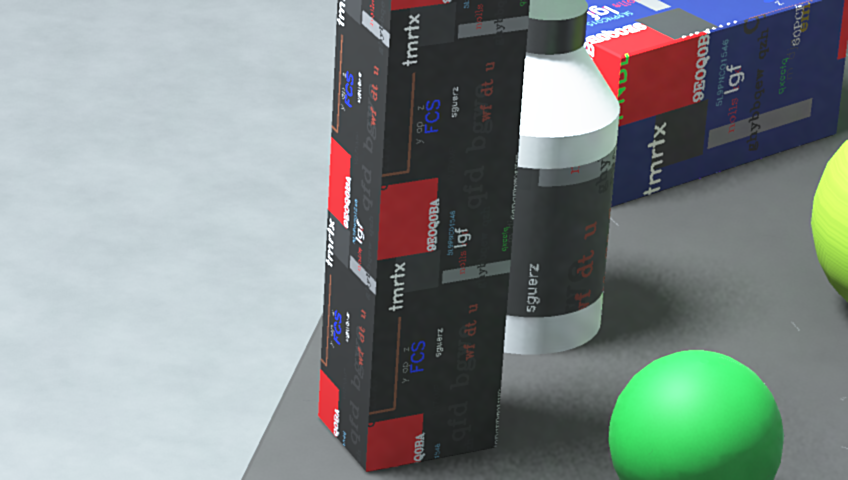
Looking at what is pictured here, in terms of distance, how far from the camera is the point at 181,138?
9.933 ft

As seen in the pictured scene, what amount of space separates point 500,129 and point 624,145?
0.742ft

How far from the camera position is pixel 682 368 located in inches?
41.20

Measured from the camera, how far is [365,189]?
3.447 ft

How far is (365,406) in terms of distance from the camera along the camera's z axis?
3.535 feet

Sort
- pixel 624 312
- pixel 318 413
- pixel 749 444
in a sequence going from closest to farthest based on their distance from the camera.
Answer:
1. pixel 749 444
2. pixel 318 413
3. pixel 624 312

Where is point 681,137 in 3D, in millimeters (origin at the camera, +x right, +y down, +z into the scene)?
(102, -40, 1289)

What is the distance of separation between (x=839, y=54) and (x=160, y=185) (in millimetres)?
1653

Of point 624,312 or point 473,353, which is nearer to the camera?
point 473,353

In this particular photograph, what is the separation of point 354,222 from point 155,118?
79.42 inches

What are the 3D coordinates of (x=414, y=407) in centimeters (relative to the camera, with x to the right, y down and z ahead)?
(-0.3, 5.6, 108.3)

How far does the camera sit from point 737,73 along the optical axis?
129.7cm

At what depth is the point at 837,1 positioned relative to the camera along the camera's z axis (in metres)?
1.320

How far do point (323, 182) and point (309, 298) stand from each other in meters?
0.228

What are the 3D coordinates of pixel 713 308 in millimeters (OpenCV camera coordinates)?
(107, 25, 1207)

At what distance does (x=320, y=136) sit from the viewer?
10.002 feet

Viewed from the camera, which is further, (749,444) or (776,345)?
(776,345)

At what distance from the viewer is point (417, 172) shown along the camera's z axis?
1.043 meters

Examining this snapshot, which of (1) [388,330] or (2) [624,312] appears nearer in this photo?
(1) [388,330]

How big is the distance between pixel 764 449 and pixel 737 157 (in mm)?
292

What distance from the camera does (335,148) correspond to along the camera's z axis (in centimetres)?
106.9

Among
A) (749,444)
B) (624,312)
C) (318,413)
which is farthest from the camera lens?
(624,312)

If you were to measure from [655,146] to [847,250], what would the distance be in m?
0.134
